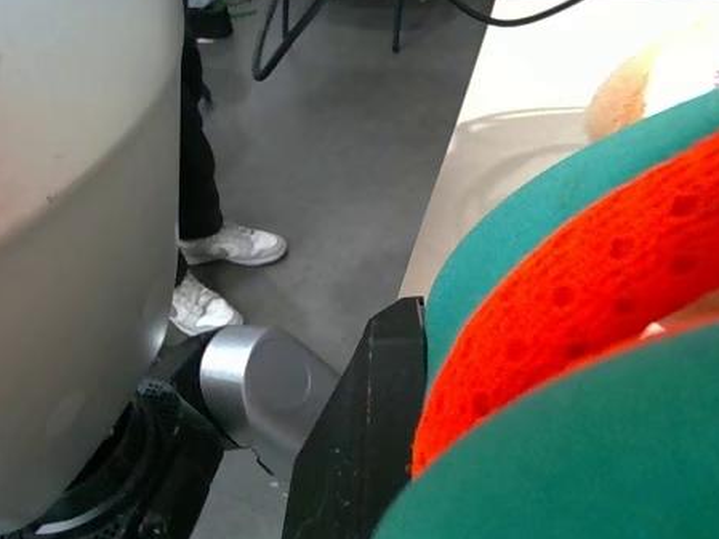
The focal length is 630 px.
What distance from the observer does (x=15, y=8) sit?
92 millimetres

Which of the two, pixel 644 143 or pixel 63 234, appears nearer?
pixel 644 143

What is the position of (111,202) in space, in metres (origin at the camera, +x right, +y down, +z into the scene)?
(-0.043, -0.012, 0.111)

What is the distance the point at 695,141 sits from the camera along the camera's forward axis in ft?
0.205

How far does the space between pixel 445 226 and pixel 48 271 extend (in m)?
0.305

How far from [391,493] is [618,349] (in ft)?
0.092

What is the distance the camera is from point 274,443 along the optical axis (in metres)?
0.359

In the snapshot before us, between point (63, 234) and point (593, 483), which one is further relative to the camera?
point (63, 234)

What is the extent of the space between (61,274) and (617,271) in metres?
0.088

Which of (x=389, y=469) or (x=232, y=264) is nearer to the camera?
(x=389, y=469)

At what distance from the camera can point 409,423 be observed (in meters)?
0.069

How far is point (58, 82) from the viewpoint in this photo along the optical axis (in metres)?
0.097

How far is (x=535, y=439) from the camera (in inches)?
2.13

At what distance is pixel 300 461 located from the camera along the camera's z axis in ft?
0.270

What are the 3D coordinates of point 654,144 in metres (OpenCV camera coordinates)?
(0.032, -0.013, 0.065)

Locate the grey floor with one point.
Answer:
[325, 117]

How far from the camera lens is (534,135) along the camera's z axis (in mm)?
436

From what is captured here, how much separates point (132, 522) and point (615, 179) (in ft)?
0.745
